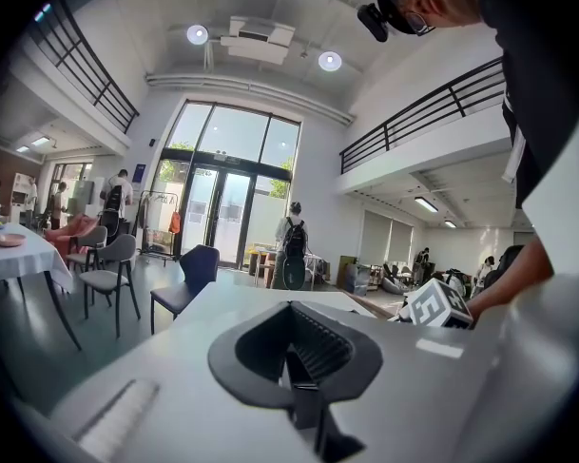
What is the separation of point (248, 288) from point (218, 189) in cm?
331.9

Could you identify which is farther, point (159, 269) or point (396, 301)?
point (396, 301)

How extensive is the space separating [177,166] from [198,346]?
4.191 meters

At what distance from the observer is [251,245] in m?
3.521

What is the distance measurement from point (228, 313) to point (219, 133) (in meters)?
4.404

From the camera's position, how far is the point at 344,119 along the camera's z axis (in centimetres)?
368.6

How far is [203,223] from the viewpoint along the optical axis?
3191mm

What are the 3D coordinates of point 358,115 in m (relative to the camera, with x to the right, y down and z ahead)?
(2.033, -3.429, 3.311)

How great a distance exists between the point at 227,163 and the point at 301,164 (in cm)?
192.0

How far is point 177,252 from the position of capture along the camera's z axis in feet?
9.740

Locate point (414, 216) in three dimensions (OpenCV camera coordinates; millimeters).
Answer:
(5568, -693, 5227)

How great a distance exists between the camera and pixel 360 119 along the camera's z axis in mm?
3236

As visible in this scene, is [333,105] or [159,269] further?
[333,105]

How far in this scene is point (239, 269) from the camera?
3432 millimetres

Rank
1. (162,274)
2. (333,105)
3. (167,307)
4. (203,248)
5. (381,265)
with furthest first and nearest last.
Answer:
1. (381,265)
2. (333,105)
3. (162,274)
4. (203,248)
5. (167,307)

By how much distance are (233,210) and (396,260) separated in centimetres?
616.5

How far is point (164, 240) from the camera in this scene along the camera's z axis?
2885mm

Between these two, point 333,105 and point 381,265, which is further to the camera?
point 381,265

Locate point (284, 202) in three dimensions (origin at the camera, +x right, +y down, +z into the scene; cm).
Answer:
(-12.7, -78.3, 375.1)

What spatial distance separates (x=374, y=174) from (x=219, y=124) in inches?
163.11

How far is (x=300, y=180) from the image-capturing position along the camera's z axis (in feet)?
11.962

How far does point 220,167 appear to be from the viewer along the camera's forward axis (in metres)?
3.244

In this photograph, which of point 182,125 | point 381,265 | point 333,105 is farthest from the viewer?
point 381,265
